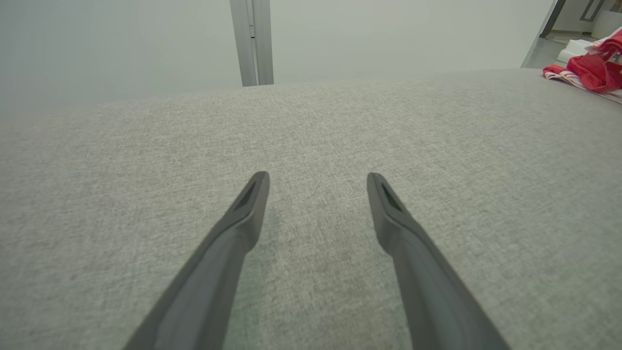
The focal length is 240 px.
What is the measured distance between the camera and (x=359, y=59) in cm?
62.6

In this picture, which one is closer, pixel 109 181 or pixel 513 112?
pixel 109 181

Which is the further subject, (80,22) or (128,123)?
(80,22)

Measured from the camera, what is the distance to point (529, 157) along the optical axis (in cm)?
16.2

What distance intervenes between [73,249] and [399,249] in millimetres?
131

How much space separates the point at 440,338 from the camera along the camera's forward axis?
50 mm

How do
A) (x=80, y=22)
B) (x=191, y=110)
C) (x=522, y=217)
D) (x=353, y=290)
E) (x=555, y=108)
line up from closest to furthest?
(x=353, y=290) → (x=522, y=217) → (x=191, y=110) → (x=555, y=108) → (x=80, y=22)

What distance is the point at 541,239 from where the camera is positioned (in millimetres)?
110

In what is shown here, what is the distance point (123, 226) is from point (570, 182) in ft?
0.831

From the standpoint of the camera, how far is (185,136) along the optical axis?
0.165m

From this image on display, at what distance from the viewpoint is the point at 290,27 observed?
1.716 feet

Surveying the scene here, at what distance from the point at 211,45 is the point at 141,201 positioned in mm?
478

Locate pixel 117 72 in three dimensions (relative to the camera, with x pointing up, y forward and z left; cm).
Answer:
(18.8, 45.9, 38.5)

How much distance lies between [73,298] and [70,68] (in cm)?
55.7

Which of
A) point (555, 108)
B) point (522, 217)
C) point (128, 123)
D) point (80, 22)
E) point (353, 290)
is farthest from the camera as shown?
point (80, 22)

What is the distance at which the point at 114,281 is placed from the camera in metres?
0.087

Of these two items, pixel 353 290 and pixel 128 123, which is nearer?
pixel 353 290

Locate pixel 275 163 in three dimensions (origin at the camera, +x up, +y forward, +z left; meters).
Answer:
(0.002, 0.145, 0.021)

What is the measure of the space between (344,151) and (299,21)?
1.579ft

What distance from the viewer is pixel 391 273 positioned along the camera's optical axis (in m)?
0.094

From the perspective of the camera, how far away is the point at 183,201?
0.389ft

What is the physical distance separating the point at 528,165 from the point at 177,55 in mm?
578

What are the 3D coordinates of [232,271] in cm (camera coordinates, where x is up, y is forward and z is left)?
(-3.1, 6.9, 2.3)
